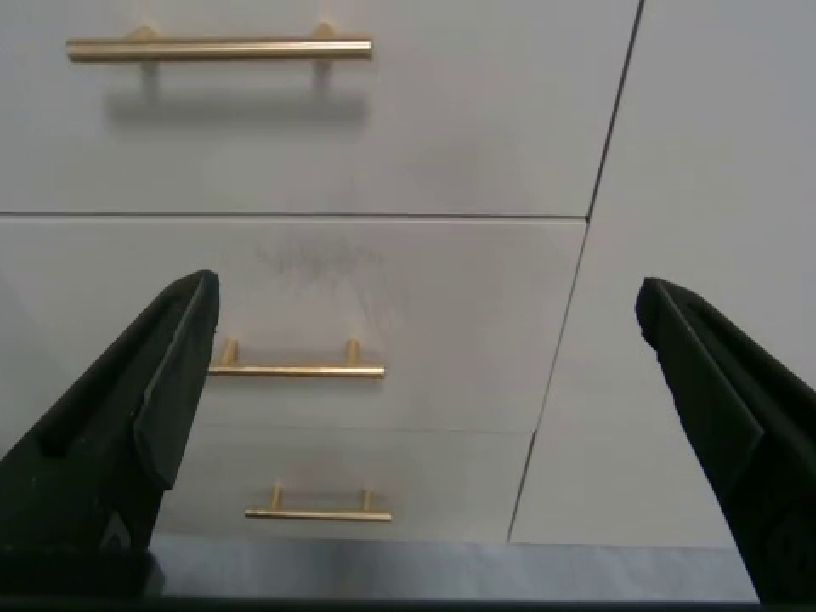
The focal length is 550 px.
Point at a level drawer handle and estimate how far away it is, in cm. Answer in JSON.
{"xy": [226, 366], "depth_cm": 40.9}
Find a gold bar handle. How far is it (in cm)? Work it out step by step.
Position in the image: (143, 48)
Edge pixels: (67, 44), (371, 42)
Apparent size = sqrt((371 - 67)^2 + (44 - 42)^2) = 304 px
Real size ≈ 13.4 cm
Depth = focal length * real size / apparent size = 550 * 13.4 / 304 = 24.2 cm
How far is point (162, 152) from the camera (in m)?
0.304
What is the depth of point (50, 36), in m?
0.261
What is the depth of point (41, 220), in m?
0.337
